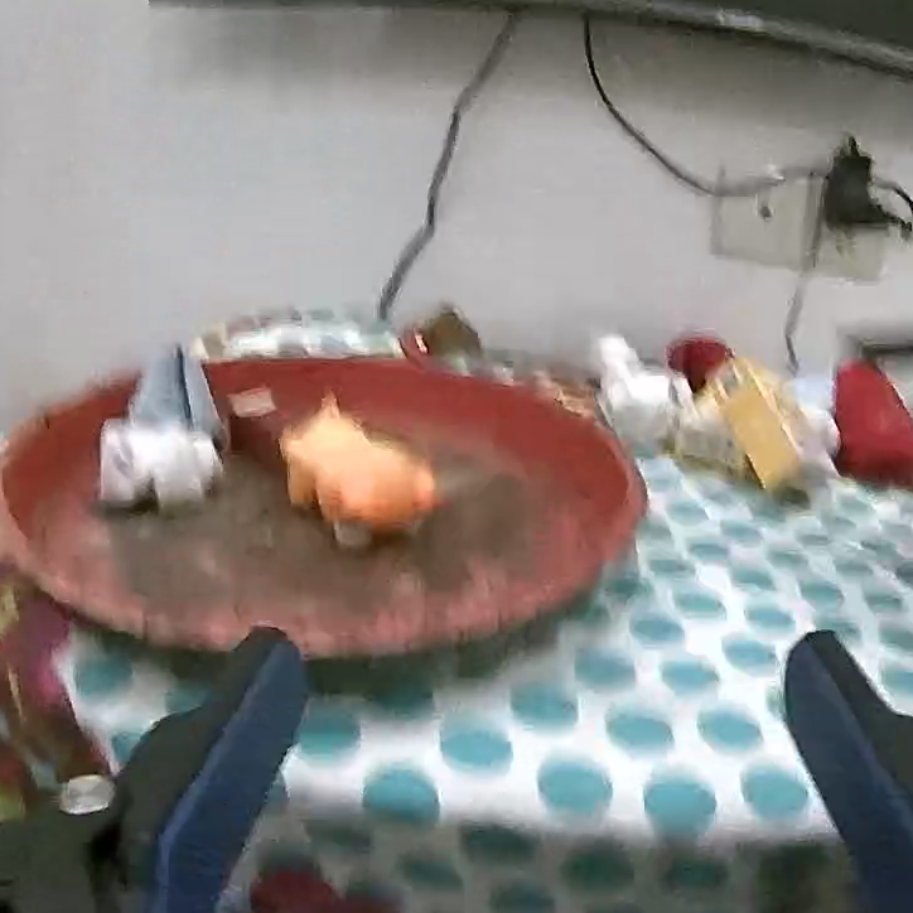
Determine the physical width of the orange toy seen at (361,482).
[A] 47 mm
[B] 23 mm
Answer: A
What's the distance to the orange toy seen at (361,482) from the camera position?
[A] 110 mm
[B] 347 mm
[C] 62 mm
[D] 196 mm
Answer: B
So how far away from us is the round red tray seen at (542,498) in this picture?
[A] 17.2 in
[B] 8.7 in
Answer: A
